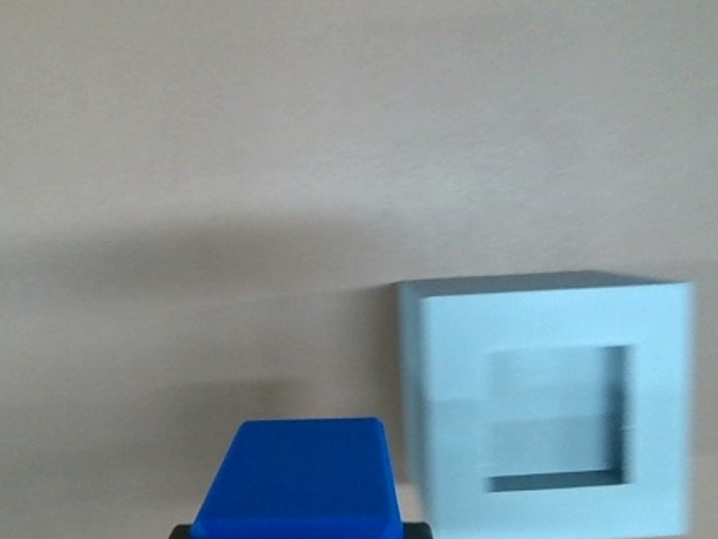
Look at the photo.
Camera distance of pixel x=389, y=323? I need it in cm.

29.6cm

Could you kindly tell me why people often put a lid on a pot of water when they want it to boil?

A lid traps heat and steam, so the water boils sooner and less energy is wasted.

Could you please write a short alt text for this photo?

A bright blue object and a pale blue block with a square recess are seen against a plain beige surface.

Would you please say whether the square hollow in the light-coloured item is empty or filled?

The square hollow looks empty.

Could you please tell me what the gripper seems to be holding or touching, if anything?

It seems to be holding a smooth, solid blue block at the bottom edge of the view.

